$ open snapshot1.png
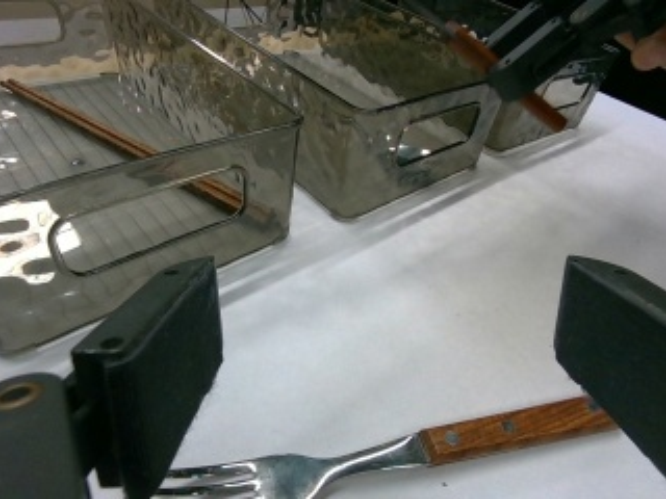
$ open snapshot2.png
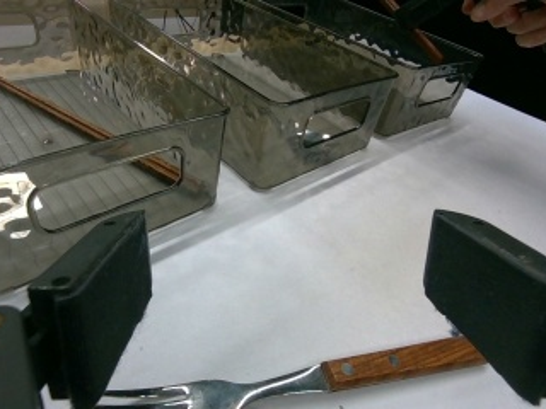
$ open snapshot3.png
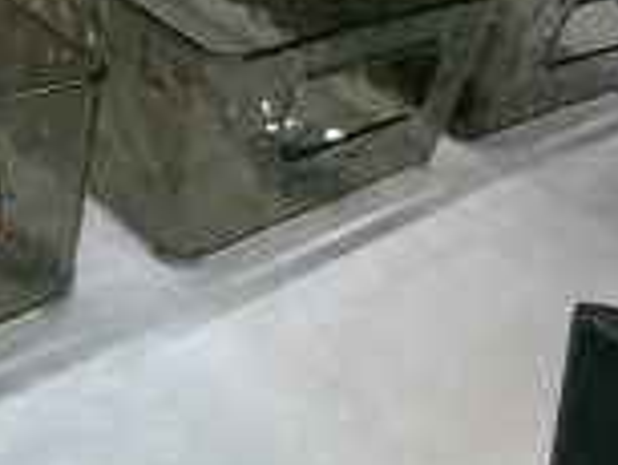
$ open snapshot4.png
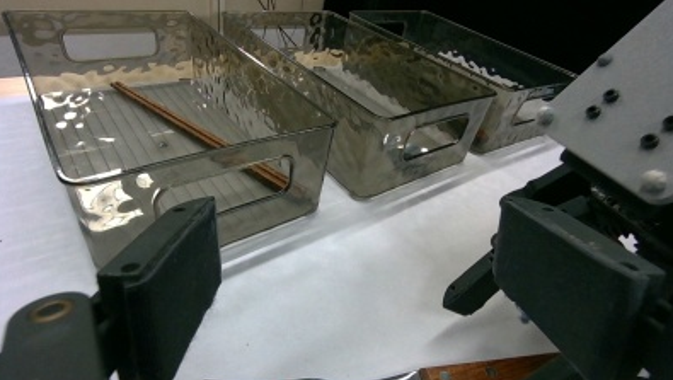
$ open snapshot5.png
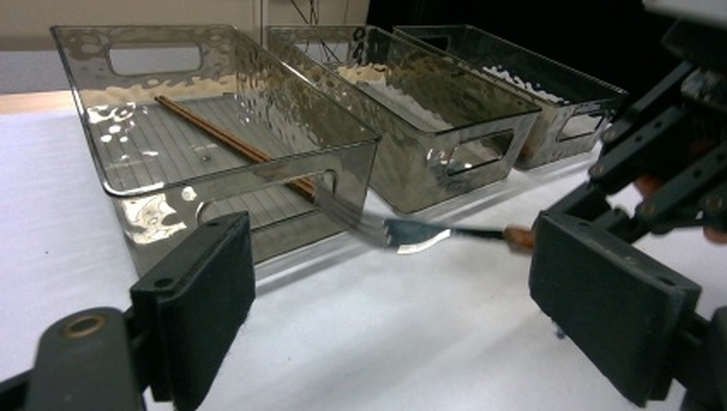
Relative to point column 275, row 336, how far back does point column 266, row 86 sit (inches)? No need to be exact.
Around 6 inches

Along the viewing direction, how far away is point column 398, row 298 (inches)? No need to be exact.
Around 9 inches

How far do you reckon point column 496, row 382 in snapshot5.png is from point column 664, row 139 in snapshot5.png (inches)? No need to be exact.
Around 6 inches

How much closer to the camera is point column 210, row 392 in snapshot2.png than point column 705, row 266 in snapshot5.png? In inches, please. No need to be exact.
6 inches

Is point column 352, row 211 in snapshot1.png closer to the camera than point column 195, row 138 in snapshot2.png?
No

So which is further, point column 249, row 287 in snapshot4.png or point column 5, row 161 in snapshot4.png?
Point column 5, row 161 in snapshot4.png

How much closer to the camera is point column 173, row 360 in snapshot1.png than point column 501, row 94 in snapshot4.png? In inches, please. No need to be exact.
11 inches

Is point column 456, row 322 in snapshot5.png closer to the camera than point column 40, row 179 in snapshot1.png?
Yes

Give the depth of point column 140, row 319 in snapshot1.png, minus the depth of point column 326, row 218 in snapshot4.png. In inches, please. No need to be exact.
-8 inches

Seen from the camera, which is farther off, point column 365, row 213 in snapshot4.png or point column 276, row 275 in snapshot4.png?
Point column 365, row 213 in snapshot4.png

